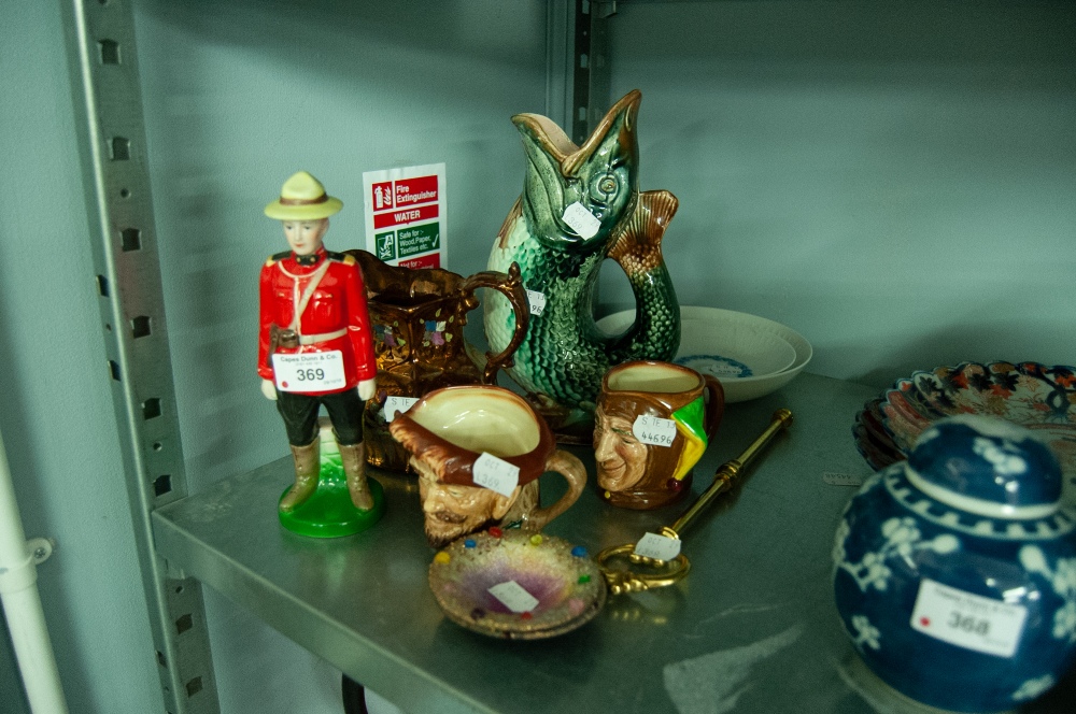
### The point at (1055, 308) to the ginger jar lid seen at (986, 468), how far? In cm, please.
47

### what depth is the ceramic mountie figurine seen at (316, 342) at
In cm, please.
70

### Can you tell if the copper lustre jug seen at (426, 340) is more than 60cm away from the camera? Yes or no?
yes

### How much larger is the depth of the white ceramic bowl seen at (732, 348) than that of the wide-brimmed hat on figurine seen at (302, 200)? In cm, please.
41

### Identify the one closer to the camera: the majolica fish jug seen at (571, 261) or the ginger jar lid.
ginger jar lid

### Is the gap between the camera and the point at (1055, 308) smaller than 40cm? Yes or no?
no

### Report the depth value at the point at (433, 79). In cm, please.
95

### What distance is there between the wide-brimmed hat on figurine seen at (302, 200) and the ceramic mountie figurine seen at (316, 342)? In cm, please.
9

